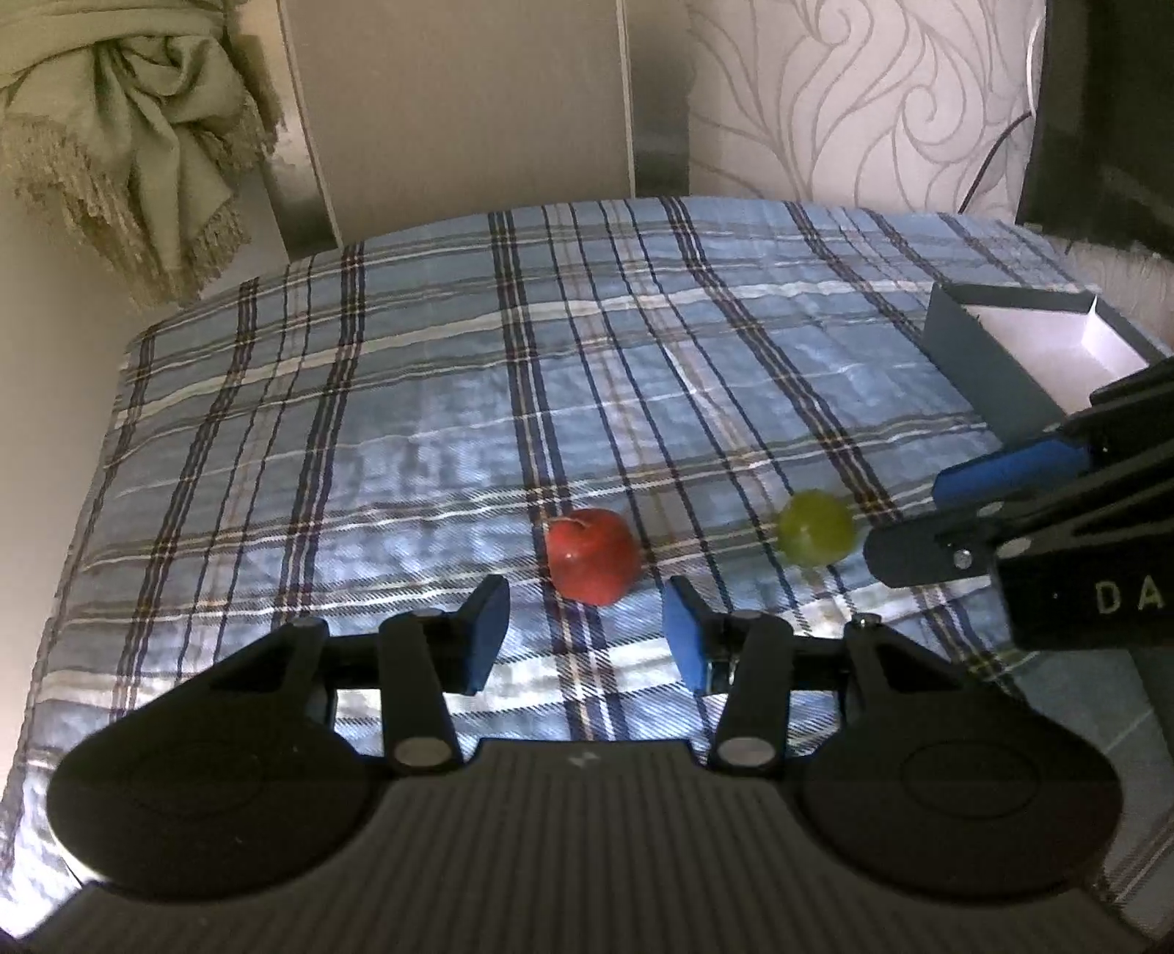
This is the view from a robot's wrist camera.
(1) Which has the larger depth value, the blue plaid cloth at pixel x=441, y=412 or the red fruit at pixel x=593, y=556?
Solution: The blue plaid cloth is the more distant one.
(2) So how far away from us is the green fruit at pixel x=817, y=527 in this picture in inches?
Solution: I'd say 6.7 inches.
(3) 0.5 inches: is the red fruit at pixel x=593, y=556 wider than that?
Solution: Yep.
